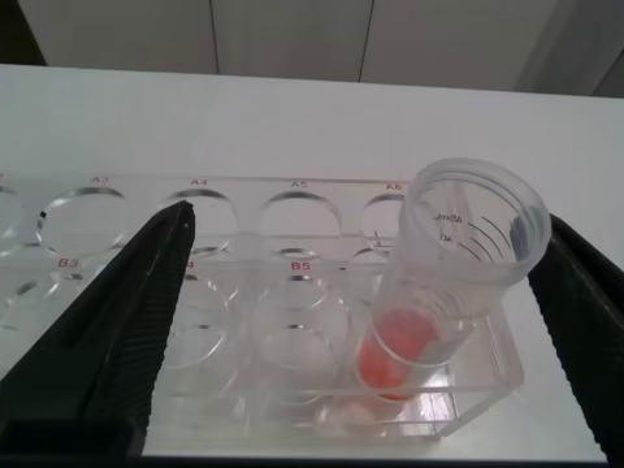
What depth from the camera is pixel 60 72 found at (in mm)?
305

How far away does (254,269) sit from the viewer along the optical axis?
0.139 meters

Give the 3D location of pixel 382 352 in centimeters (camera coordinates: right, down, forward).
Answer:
(2.2, 3.6, 12.8)

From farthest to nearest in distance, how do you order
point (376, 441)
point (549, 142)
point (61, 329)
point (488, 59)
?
point (488, 59) → point (549, 142) → point (376, 441) → point (61, 329)

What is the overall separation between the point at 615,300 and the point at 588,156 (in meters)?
0.254

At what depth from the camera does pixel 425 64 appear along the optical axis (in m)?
1.008

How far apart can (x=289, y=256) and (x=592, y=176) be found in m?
0.245

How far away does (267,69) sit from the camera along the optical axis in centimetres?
117.0

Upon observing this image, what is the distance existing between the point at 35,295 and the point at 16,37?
6.499 feet

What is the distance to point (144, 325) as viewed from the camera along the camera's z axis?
0.281 ft

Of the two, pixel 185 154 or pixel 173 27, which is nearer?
pixel 185 154

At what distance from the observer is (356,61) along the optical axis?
1123 millimetres

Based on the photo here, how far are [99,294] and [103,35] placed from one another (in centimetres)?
103.7

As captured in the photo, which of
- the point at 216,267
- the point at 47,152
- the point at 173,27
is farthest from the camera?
the point at 173,27

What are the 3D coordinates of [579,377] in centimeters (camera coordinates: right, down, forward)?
(5.8, 3.1, 9.0)

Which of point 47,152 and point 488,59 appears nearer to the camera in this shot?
point 47,152

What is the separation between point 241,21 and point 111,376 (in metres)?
1.149

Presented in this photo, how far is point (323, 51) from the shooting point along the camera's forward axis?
1110 mm

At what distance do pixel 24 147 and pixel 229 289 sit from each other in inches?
8.24

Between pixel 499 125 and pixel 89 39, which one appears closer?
pixel 499 125

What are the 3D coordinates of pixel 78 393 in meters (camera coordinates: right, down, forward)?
(-0.036, 0.025, 0.065)

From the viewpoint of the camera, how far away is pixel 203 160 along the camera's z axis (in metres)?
0.263

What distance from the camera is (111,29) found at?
0.921 m
